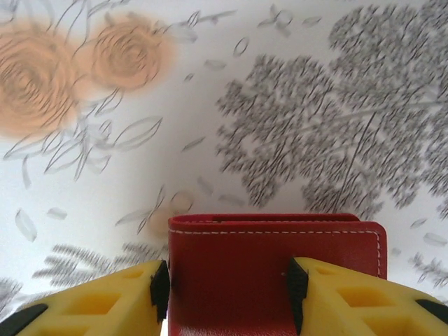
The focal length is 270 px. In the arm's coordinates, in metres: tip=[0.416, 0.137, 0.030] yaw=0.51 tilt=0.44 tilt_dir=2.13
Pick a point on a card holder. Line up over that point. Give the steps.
Card holder: pixel (273, 273)
Going straight down, the gripper lands at: (229, 272)
Gap right in the image ~ 0.014 m
Gap up in the image ~ -0.001 m
Image right, in the arm's axes = (cos(yaw), sin(yaw)) = (cos(0.51), sin(0.51)) = (0.873, 0.488)
Image up, in the arm's axes = (-sin(yaw), cos(yaw)) = (-0.488, 0.873)
Move = gap right * image right + gap up * image up = 0.014 * (0.873, 0.488) + (-0.001) * (-0.488, 0.873) = (0.013, 0.006) m
New position = tip + move = (0.416, 0.137) + (0.013, 0.006) = (0.429, 0.143) m
Length of the move = sqrt(0.013**2 + 0.006**2) = 0.014 m
Lined up already (within 0.02 m)? 0.014 < 0.02, so yes
